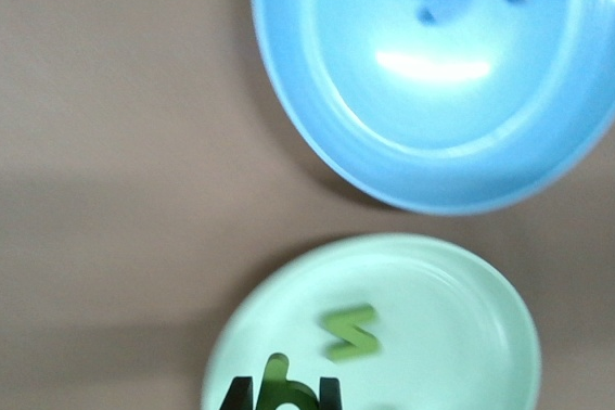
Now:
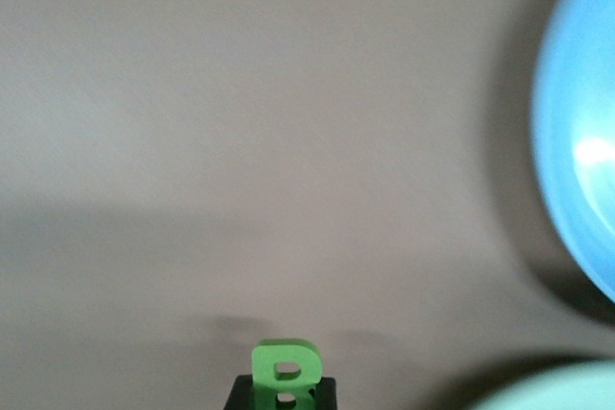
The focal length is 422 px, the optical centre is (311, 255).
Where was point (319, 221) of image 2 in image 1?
[84, 140]
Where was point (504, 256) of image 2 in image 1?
[268, 154]
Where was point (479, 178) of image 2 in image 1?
[231, 82]
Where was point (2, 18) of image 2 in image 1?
out of view
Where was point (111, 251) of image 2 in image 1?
out of view
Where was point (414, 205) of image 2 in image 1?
[174, 115]
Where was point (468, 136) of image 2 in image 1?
[212, 41]
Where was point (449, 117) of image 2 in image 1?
[190, 23]
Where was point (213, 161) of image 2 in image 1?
out of view
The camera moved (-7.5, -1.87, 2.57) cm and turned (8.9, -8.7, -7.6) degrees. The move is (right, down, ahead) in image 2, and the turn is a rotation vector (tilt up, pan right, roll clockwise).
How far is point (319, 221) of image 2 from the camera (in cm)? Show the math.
Match in image 1: (84, 140)
Lens distortion: small
With the camera's turn undone = (84, 140) rotated by (-8.9, 8.7, 7.6) degrees = (178, 191)
Shift in x = 178 − 319 = -141 px
Pixels from centre = 178 − 311 = -133 px
Depth = (focal length × move right − pixels from centre × move ahead) / shift = (422 × (-7.5) − (-133) × 2.57) / (-141) = (-3165 − (-341.81)) / (-141) = -2823.19 / (-141) = 20.0 cm
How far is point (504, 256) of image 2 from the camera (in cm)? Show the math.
Match in image 1: (268, 154)
Lens distortion: small
With the camera's turn undone = (268, 154) rotated by (-8.9, 8.7, 7.6) degrees = (342, 221)
Shift in x = 342 − 504 = -162 px
Pixels from centre = 342 − 311 = 31 px
Depth = (focal length × move right − pixels from centre × move ahead) / shift = (422 × (-7.5) − 31 × 2.57) / (-162) = (-3165 − 79.67) / (-162) = -3244.67 / (-162) = 20.0 cm
